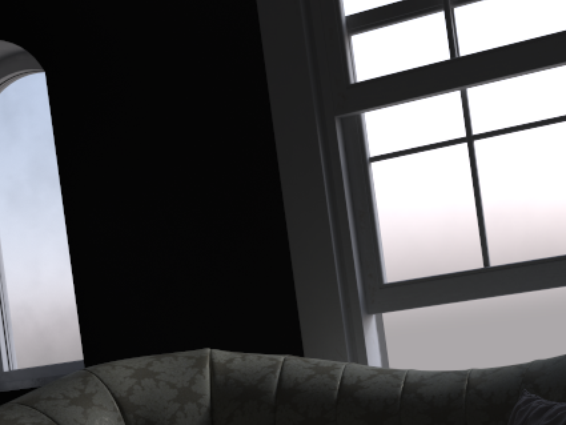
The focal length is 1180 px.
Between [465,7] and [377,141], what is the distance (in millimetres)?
560

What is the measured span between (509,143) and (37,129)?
2.44m

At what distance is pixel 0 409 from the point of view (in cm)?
351

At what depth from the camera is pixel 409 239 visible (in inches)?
166

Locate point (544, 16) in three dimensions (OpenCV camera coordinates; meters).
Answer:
(0.86, -0.64, 3.94)

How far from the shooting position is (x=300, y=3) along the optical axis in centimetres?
435

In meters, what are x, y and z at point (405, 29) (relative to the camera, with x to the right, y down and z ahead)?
(0.43, -0.63, 4.19)

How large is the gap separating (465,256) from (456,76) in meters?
0.61

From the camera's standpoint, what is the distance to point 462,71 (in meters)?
4.05

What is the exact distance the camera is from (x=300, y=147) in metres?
4.32

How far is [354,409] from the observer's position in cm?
358

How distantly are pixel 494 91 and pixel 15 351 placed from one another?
8.95ft

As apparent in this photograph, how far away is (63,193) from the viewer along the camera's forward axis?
199 inches

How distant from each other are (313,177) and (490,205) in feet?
2.14

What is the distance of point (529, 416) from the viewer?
10.1 feet

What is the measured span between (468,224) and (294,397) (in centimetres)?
92

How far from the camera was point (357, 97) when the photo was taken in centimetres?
425

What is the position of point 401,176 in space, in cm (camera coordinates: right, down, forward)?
(42, -13, 423)
